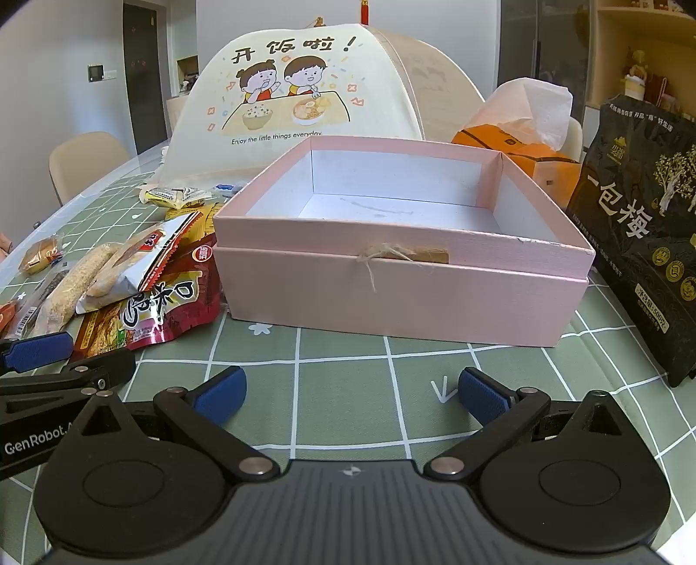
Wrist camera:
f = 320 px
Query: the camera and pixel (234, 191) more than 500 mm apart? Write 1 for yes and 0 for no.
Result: 0
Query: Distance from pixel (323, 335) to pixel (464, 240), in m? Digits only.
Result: 0.090
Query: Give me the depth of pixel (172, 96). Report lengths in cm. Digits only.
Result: 288.3
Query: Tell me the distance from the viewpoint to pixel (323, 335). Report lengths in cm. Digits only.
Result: 17.6
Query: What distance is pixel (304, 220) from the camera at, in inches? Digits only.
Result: 5.6
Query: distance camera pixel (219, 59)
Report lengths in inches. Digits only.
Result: 13.6
